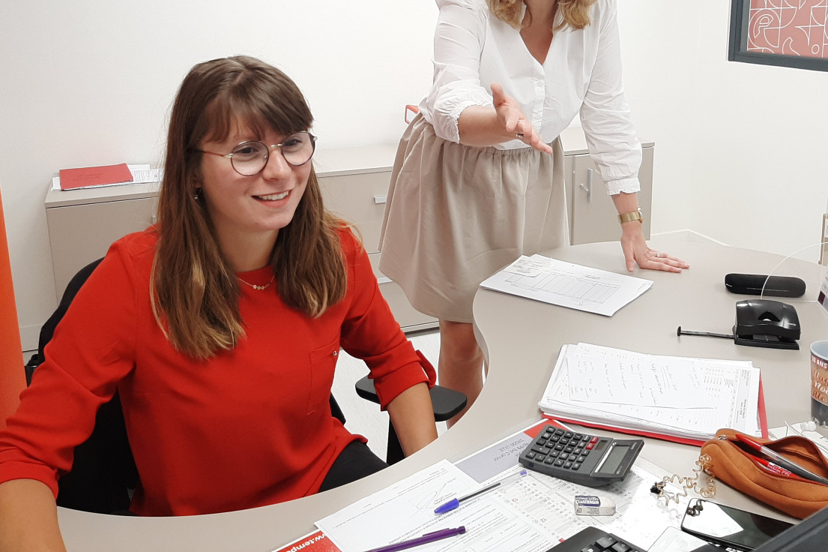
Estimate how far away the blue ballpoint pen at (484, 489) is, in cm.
105.5
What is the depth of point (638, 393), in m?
1.267
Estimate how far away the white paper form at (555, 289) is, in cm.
180.2
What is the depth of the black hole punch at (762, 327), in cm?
153.3
